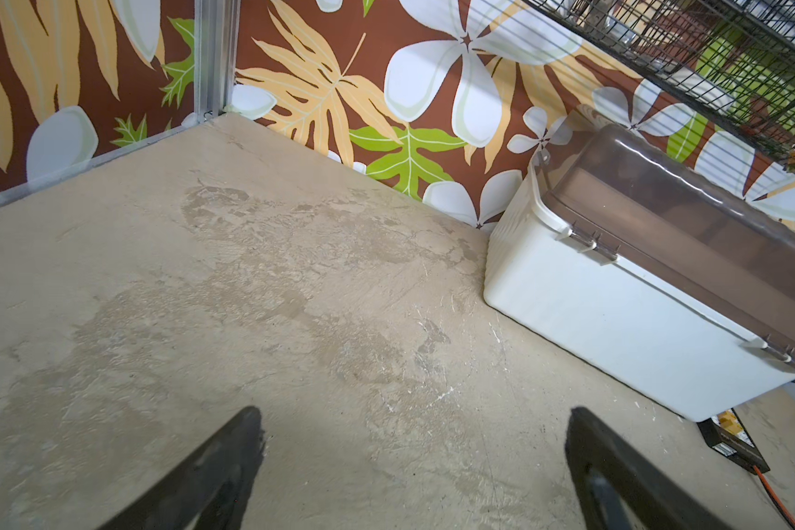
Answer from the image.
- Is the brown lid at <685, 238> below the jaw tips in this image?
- no
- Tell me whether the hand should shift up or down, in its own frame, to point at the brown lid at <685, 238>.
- down
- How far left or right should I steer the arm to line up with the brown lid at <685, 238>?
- 256 millimeters to the right
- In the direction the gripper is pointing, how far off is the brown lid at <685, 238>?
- 199 millimeters
